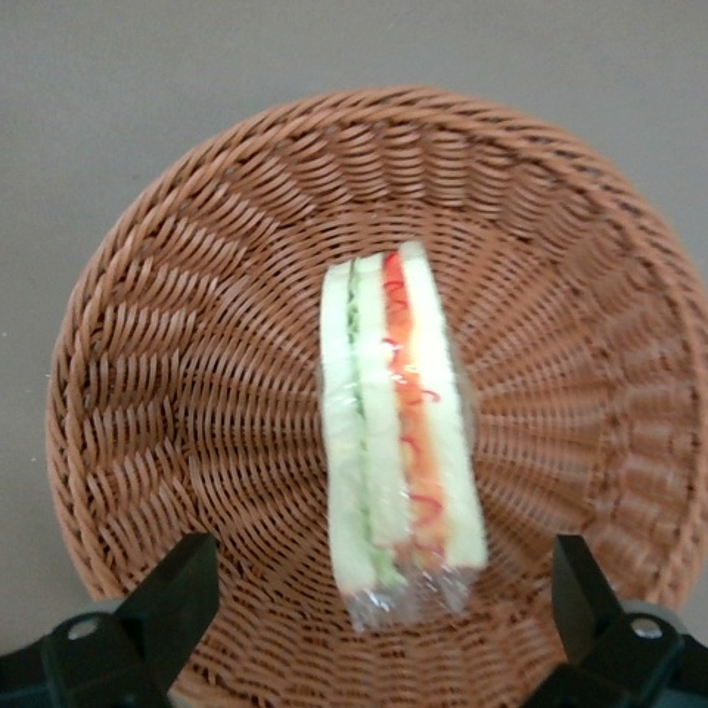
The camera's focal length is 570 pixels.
**Question:** remaining gripper advance to the sandwich?
**Answer:** 2.5 cm

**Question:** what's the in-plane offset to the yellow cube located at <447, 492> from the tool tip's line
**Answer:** can't see any yellow cube

